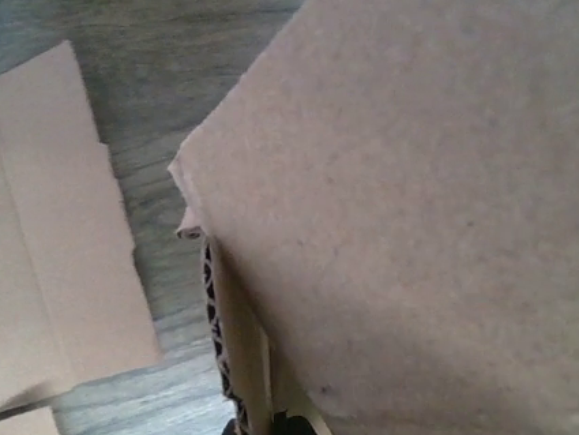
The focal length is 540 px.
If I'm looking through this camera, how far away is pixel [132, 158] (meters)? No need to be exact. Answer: Roughly 0.31m.
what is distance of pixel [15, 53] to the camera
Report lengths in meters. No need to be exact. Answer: Roughly 0.31m.
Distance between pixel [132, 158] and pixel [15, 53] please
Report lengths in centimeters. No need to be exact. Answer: Roughly 9cm.
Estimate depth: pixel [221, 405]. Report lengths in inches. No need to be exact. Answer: Roughly 12in.
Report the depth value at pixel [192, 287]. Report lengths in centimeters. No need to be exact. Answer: Roughly 31cm.
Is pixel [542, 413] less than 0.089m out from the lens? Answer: Yes.
